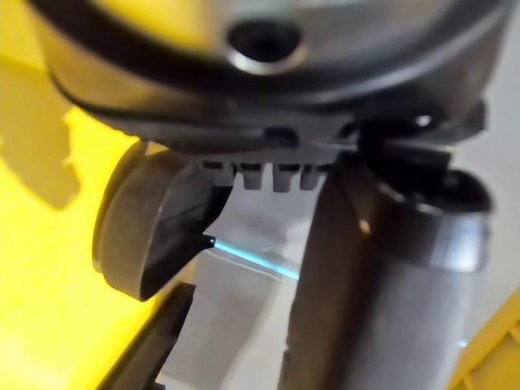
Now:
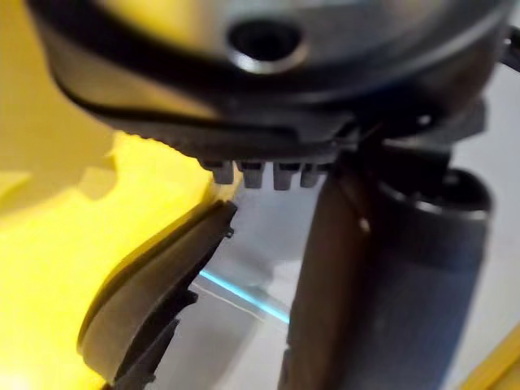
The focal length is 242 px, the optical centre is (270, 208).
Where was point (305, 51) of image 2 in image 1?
moved
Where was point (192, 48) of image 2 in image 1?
moved
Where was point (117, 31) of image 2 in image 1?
on the gripper
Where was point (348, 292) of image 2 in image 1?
on the gripper
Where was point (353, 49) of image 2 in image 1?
moved
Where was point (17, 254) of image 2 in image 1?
out of view
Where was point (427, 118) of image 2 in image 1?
on the gripper
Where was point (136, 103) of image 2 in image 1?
on the gripper
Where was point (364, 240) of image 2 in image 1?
on the gripper
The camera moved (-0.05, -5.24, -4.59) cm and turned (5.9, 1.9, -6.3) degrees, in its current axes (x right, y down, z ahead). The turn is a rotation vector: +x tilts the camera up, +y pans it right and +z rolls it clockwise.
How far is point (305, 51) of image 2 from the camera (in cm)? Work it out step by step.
Match in image 1: it moved, so can't triangulate
Estimated depth ≈ 4.2 cm
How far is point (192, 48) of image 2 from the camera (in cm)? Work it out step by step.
Match in image 1: it moved, so can't triangulate
Estimated depth ≈ 4.3 cm
